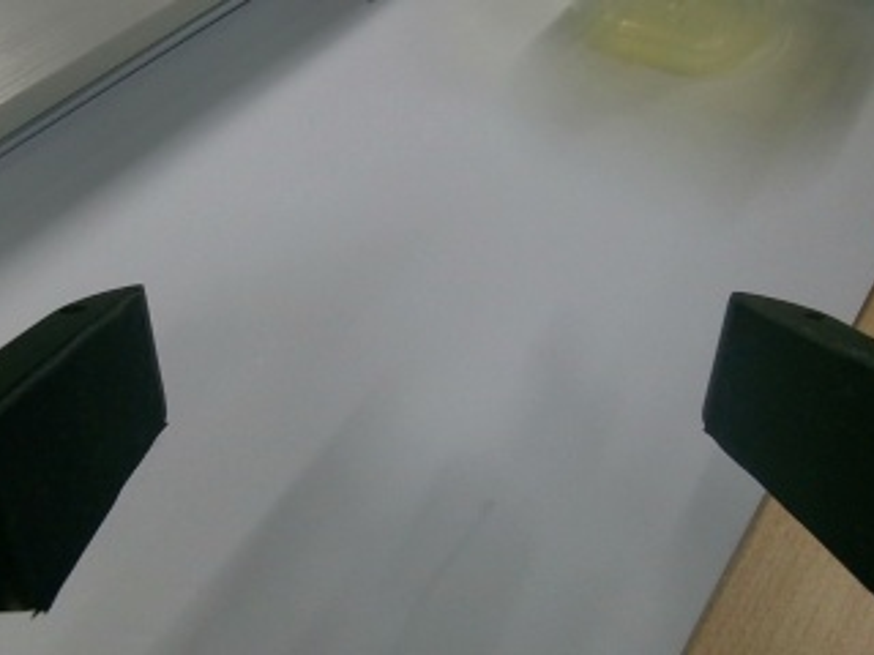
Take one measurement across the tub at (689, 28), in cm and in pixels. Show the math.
Real span ≈ 6.5 cm
Opposite edges: (588, 38), (766, 38)
Span in the image = 766 - 588 = 178 px
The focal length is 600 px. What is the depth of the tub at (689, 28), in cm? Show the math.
Distance = focal length × real span / span in the image = 600 × 6.5 / 178 = 21.9 cm
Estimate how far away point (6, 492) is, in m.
0.06
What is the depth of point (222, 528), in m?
0.13
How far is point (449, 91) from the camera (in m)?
0.21
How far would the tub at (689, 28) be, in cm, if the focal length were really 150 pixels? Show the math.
Distance = focal length × real span / span in the image = 150 × 6.5 / 178 = 5.5 cm
